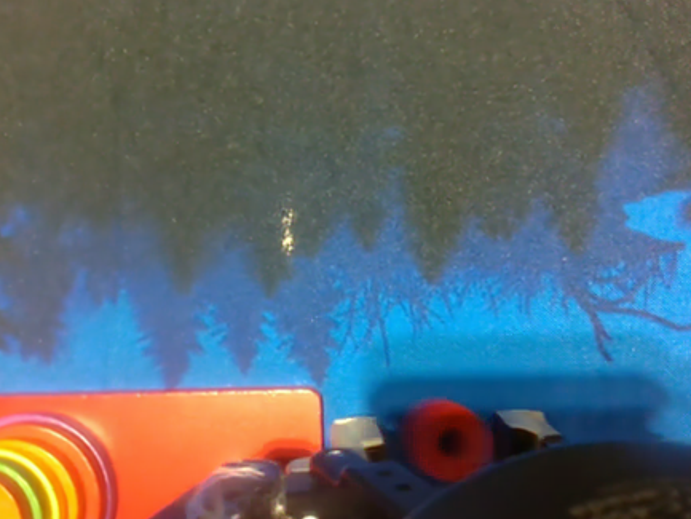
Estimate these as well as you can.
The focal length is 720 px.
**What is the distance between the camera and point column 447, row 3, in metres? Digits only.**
0.242

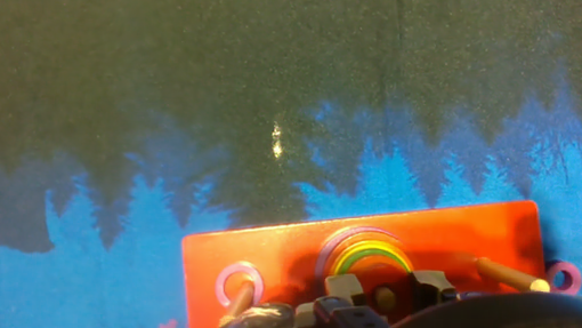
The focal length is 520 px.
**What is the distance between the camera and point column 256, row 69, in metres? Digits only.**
0.274

